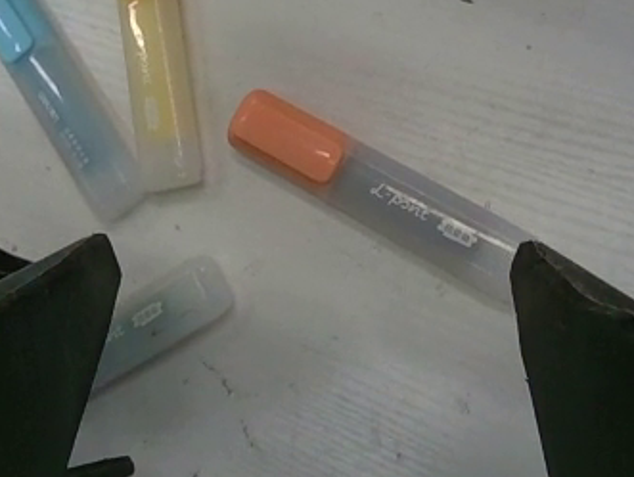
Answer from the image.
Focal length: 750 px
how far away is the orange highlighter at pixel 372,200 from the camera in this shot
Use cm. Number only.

25.0

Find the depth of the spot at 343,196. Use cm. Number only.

25.5

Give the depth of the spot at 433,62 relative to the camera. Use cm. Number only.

25.9

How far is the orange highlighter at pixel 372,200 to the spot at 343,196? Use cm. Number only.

1.1

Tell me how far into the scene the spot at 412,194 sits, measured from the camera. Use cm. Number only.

24.6

